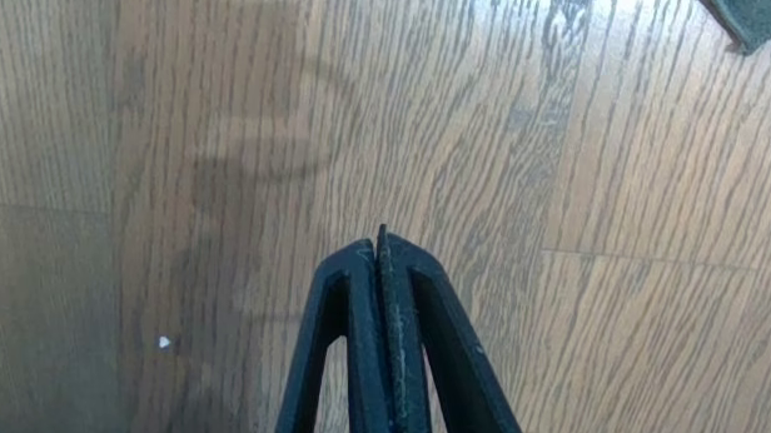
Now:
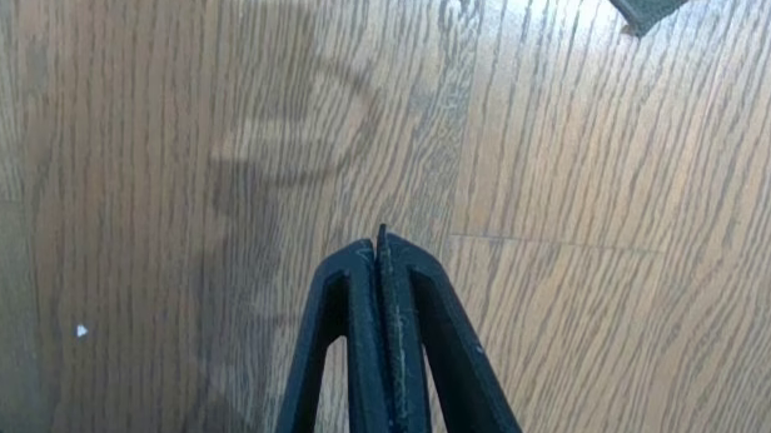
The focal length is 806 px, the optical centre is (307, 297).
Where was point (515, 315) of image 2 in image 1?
[602, 331]
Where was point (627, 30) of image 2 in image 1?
[732, 49]
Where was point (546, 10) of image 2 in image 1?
[651, 28]
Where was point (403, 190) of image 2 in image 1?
[497, 205]
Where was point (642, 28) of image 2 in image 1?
[750, 47]
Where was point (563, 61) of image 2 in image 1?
[665, 79]
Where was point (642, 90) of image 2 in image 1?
[743, 108]
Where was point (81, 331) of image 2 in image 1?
[164, 342]
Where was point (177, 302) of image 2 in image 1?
[263, 314]
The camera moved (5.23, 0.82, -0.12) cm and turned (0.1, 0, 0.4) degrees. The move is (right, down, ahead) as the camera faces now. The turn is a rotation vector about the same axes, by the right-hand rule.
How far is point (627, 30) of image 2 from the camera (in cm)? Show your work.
Same point in image 1: (732, 49)
Lens distortion: small
With the camera's turn undone = (732, 49) rotated by (-0.1, 0, -0.4) degrees = (730, 48)
Disparity in x = 730 - 627 = 103 px
Pixels from centre = 730 - 307 = 423 px
Depth = (focal length × move right - pixels from centre × move ahead) / disparity = (806 × 5.23 - 423 × (-0.12)) / 103 = (4215.38 - (-50.76)) / 103 = 4266.14 / 103 = 41.4 cm
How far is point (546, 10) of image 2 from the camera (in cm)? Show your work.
Same point in image 1: (651, 28)
Lens distortion: small
With the camera's turn undone = (651, 28) rotated by (-0.1, 0, -0.4) degrees = (649, 27)
Disparity in x = 649 - 546 = 103 px
Pixels from centre = 649 - 307 = 342 px
Depth = (focal length × move right - pixels from centre × move ahead) / disparity = (806 × 5.23 - 342 × (-0.12)) / 103 = (4215.38 - (-41.04)) / 103 = 4256.42 / 103 = 41.3 cm
